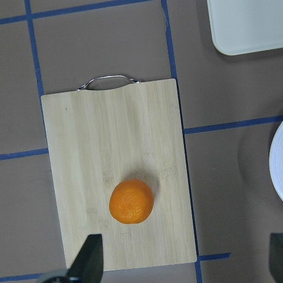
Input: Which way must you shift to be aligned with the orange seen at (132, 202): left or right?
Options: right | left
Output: left
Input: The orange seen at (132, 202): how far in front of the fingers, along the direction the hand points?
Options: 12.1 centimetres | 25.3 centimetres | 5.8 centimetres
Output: 25.3 centimetres
